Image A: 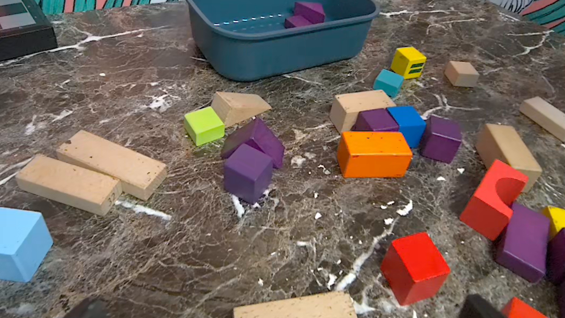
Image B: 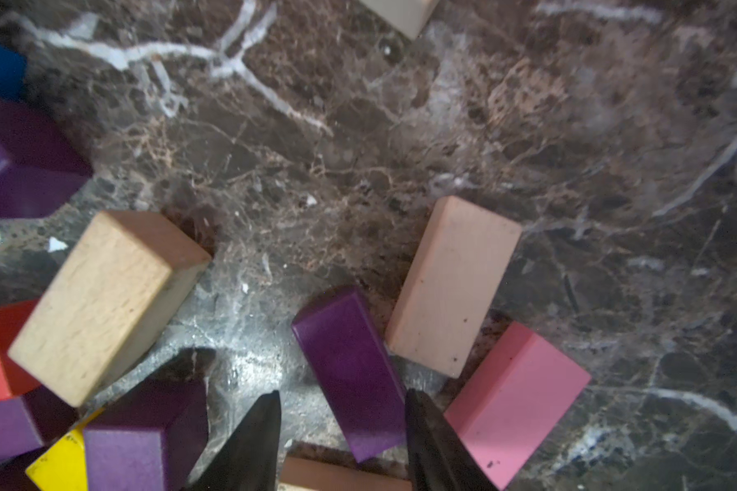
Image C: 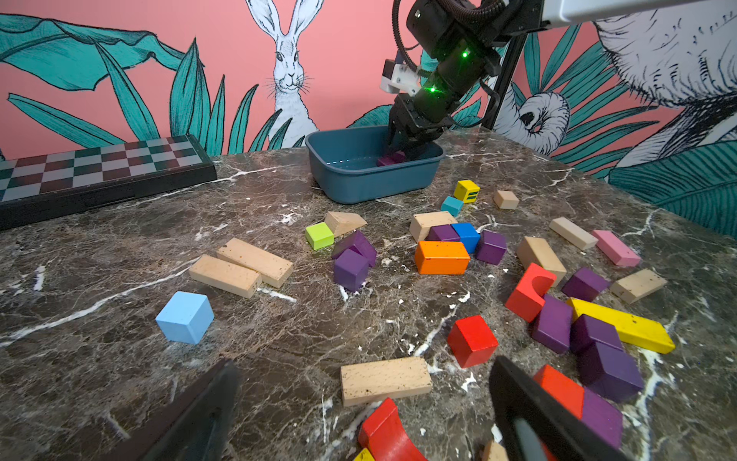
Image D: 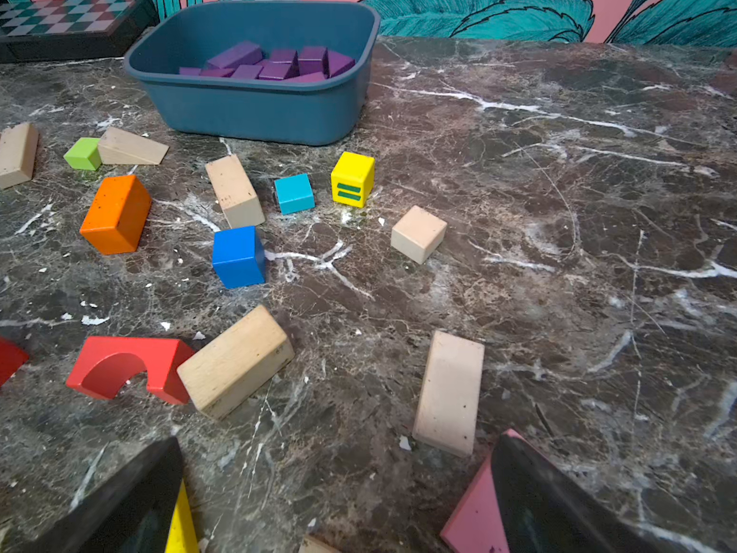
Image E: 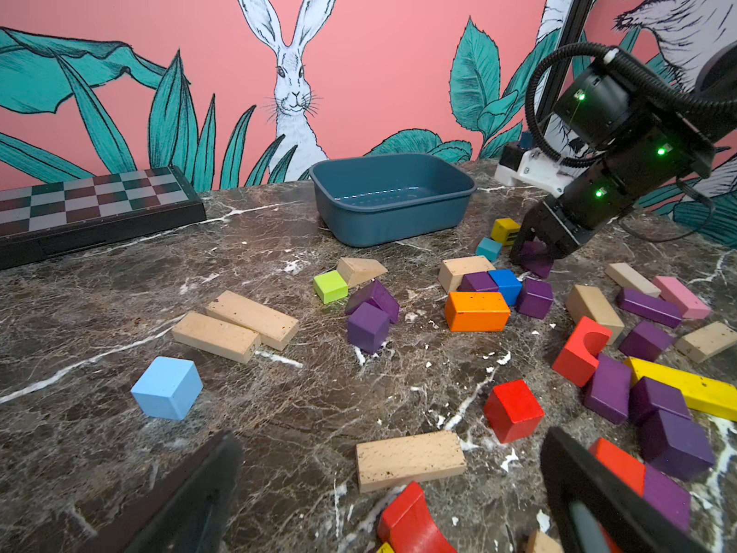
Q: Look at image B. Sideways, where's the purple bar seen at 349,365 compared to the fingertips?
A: Right 0.003 metres
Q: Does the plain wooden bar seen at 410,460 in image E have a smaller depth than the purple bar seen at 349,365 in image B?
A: Nope
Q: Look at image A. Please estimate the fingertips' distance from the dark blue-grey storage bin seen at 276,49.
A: About 0.340 metres
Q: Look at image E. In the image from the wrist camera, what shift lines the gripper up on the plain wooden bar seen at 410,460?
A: Right 0.015 metres; down 0.118 metres
